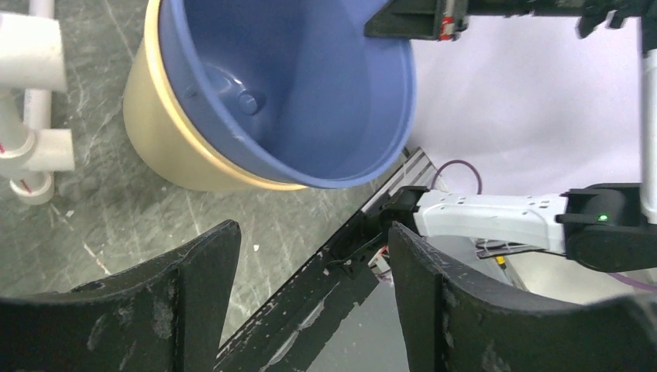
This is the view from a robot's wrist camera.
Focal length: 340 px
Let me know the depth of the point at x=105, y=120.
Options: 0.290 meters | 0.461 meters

0.461 meters

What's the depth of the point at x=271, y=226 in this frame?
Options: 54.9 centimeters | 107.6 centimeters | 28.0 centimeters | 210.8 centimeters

54.9 centimeters

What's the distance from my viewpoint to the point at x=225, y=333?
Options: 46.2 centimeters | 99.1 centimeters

46.2 centimeters

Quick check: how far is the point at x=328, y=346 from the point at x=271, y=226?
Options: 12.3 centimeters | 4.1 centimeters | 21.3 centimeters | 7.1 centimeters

21.3 centimeters

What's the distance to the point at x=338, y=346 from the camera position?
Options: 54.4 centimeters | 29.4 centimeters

54.4 centimeters

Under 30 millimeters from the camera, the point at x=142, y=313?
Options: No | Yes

No

